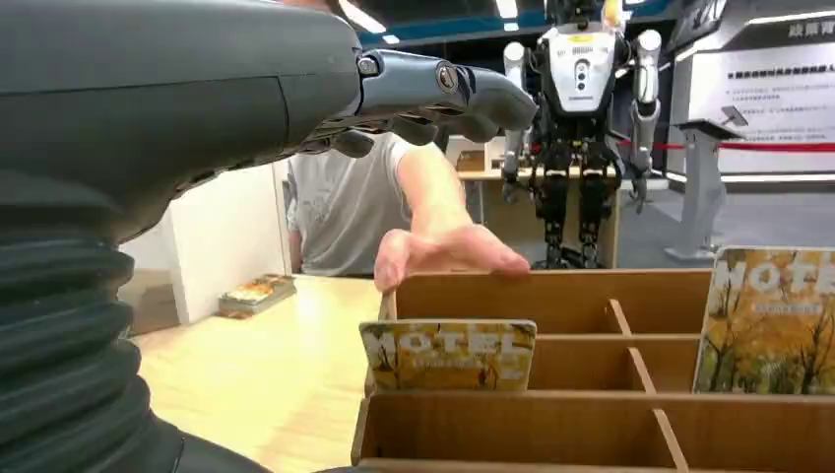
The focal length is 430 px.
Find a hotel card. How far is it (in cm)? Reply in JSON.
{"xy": [447, 353], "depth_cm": 14.5}
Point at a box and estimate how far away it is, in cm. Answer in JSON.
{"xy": [552, 426], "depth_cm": 15.3}
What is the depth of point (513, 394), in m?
0.152
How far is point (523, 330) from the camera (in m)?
0.135
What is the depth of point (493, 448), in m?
0.158
